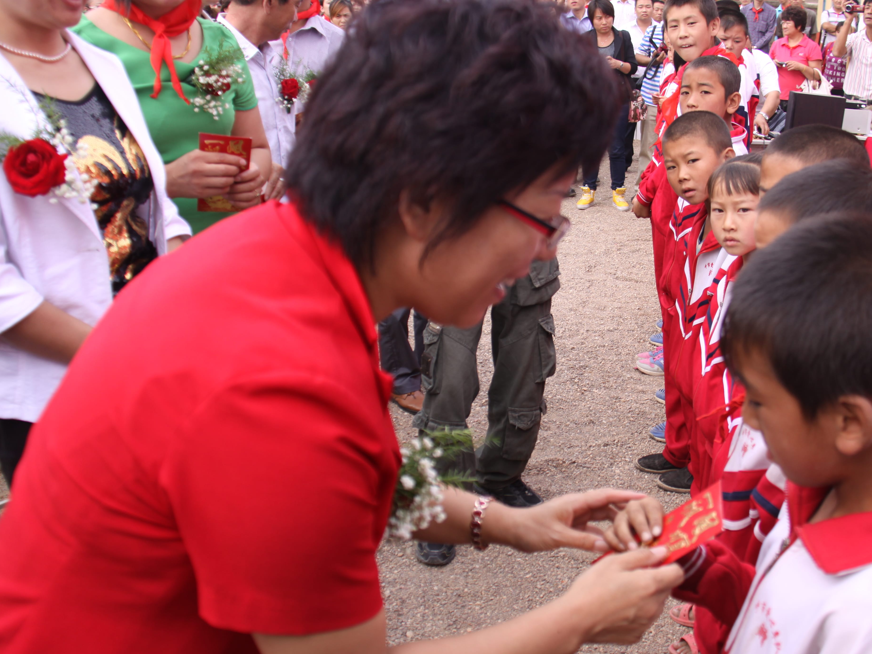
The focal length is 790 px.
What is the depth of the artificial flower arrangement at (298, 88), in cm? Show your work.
Endpoints: (286, 59), (287, 112)
Real size ≈ 26.1 cm
Apparent size = sqrt((287 - 286)^2 + (112 - 59)^2) = 53 px
Distance = focal length * real size / apparent size = 790 * 26.1 / 53 = 389.0 cm
